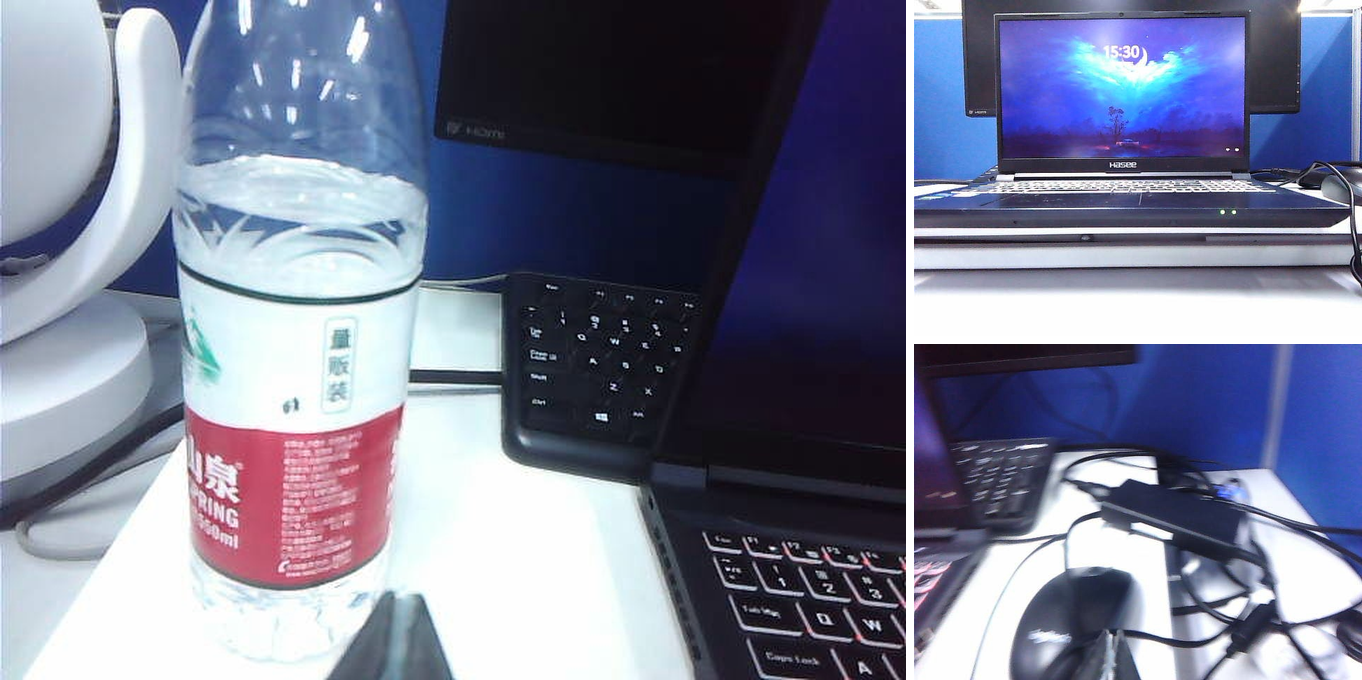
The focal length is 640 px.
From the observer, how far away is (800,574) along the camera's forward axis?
24.9 centimetres

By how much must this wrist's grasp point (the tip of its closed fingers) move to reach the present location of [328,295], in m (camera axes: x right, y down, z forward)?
(-0.022, -0.049, 0.054)

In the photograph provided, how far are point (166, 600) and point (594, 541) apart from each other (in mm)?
170

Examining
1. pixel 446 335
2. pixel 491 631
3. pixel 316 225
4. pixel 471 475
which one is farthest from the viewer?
pixel 446 335

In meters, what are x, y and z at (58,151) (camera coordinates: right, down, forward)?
(-0.185, -0.086, 0.294)

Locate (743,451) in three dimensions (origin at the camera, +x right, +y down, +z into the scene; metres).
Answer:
(0.123, 0.048, 0.284)

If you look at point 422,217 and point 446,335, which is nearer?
point 422,217

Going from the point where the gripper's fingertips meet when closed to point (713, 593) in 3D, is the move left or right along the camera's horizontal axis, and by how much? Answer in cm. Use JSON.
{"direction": "right", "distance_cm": 10.0}

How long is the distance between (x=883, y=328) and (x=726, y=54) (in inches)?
6.55

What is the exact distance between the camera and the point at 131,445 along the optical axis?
1.021 feet

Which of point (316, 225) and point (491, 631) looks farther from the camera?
point (491, 631)

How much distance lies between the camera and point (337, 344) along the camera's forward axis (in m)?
0.154

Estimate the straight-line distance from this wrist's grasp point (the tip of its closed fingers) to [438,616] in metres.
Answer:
0.157

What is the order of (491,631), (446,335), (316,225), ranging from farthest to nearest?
(446,335) > (491,631) > (316,225)

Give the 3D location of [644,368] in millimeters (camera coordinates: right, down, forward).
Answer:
(98, 15, 352)

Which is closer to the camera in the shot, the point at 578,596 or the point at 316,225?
the point at 316,225

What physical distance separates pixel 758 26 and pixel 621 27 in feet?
0.223

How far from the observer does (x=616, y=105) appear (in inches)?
13.68

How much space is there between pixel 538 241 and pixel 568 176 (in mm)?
55

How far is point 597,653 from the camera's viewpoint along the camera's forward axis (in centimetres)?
23.3

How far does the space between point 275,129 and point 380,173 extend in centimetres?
2.4

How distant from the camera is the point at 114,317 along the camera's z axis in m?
0.374

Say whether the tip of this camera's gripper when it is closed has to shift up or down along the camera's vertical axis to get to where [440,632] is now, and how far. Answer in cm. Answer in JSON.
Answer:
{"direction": "down", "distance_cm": 6.7}

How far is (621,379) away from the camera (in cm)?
34.4

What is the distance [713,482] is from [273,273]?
22.3 cm

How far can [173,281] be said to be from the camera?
0.516 metres

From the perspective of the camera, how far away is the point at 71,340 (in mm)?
345
